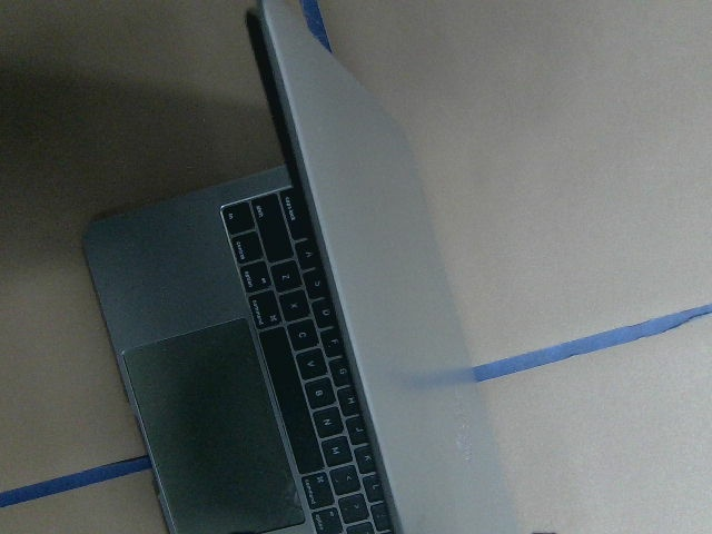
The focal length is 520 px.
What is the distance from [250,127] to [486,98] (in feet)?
0.486

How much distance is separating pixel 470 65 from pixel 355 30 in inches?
2.92

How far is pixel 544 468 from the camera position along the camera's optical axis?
1.065 feet

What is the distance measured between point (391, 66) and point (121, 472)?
318 mm

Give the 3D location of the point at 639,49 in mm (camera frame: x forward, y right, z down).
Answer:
(309, 169, -132)

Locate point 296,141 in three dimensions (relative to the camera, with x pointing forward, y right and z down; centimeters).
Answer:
(11.7, -1.4, -2.9)

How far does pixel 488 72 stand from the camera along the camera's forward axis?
0.316 meters

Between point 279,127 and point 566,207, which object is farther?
point 566,207

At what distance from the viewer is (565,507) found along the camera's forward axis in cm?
32.5

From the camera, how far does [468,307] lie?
12.75 inches

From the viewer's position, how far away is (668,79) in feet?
1.011

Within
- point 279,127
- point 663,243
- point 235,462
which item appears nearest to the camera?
point 279,127

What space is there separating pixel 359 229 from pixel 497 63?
22.1 cm

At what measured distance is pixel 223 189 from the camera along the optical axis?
33.1cm

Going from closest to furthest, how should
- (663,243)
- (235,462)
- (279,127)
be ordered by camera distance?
1. (279,127)
2. (663,243)
3. (235,462)

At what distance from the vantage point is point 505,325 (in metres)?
0.323

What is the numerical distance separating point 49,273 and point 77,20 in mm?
166

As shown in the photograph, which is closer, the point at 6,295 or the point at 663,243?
the point at 663,243

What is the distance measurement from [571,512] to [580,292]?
0.456ft

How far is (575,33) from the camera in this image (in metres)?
0.311

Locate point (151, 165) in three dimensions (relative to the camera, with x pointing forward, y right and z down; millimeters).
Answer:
(335, -133, -68)

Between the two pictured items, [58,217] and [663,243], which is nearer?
[663,243]

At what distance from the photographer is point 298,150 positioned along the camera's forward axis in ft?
0.382
